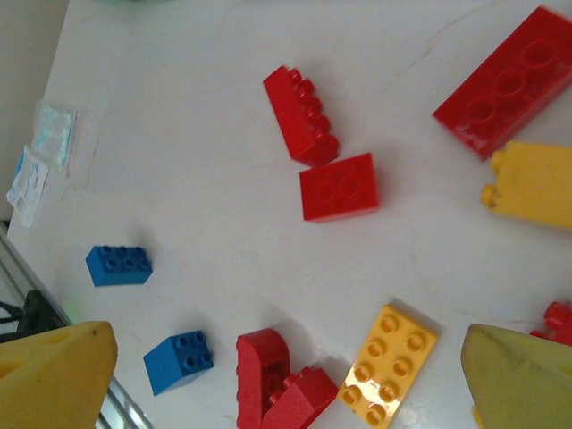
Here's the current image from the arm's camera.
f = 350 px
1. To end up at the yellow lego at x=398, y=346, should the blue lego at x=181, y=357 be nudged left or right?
right
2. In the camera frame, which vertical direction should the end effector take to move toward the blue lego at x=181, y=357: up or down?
down
